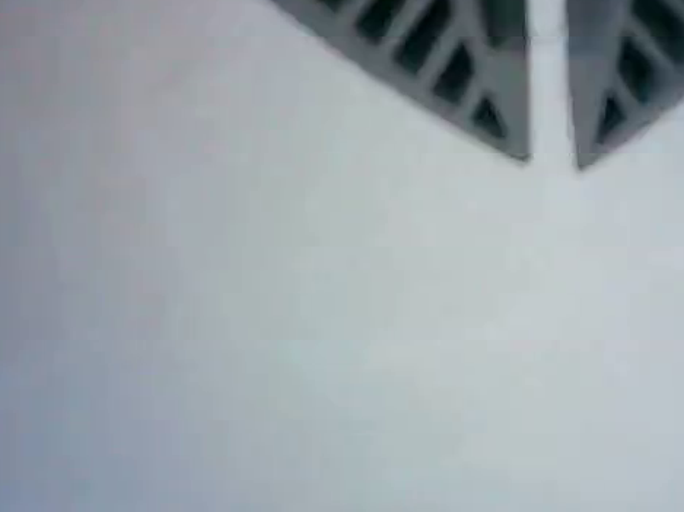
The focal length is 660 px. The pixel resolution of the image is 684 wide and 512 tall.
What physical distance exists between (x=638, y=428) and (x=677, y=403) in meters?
0.016

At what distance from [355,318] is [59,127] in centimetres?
10.7

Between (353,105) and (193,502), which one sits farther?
(353,105)

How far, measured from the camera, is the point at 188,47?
225 mm

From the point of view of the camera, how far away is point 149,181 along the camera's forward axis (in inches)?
7.82

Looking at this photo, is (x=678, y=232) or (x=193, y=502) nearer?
(x=193, y=502)

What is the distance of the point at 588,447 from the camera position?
180 millimetres

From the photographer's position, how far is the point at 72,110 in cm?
20.6

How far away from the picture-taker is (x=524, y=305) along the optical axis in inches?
7.79

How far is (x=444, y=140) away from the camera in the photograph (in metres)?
0.222

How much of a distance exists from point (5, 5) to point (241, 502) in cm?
17.8

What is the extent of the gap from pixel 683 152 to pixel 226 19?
0.164m

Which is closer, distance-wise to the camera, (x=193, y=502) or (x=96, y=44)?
(x=193, y=502)

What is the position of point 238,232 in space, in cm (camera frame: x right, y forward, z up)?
(-3.1, 19.5, 0.7)

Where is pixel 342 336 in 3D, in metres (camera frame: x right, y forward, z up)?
(0.000, 0.185, -0.022)

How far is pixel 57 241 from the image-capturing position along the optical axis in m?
0.185

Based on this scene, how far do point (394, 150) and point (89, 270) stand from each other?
10.1 centimetres

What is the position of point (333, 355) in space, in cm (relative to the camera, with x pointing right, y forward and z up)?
(-0.2, 18.2, -2.7)

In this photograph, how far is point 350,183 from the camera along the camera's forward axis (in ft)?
0.687

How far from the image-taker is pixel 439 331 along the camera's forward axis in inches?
7.47

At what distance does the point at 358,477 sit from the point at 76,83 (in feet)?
0.486
